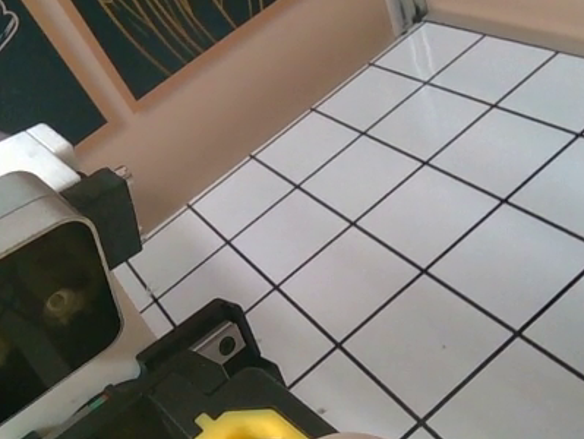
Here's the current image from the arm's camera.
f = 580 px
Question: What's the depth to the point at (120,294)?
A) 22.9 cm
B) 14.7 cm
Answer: B

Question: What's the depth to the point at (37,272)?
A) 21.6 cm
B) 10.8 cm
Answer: B

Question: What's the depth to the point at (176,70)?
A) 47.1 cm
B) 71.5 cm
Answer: B

